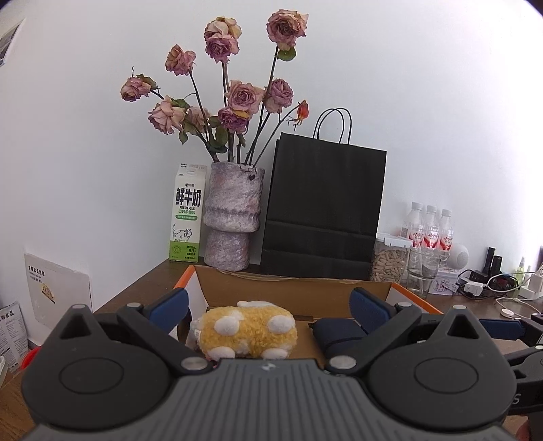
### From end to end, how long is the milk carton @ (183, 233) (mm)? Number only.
231

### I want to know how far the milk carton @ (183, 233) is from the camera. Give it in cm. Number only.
57.1

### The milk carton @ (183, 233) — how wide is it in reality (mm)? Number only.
71

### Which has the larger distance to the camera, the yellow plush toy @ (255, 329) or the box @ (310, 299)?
box

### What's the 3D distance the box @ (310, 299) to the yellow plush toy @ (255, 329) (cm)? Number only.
16.8

